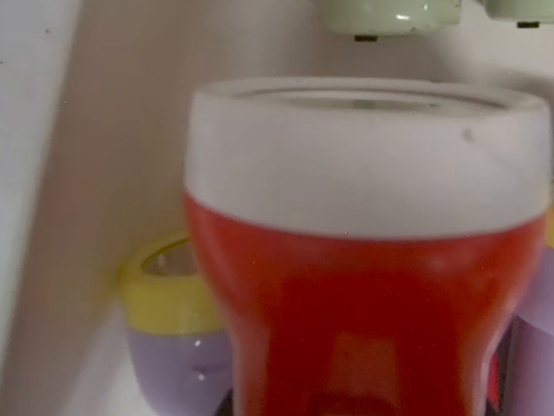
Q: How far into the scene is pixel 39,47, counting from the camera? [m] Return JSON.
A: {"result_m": 0.154}
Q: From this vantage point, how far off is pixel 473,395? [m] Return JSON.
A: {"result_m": 0.066}
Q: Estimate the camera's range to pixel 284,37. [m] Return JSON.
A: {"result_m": 0.152}
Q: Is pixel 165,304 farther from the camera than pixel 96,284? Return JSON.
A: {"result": false}
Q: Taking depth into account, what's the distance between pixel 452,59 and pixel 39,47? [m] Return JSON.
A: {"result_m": 0.120}
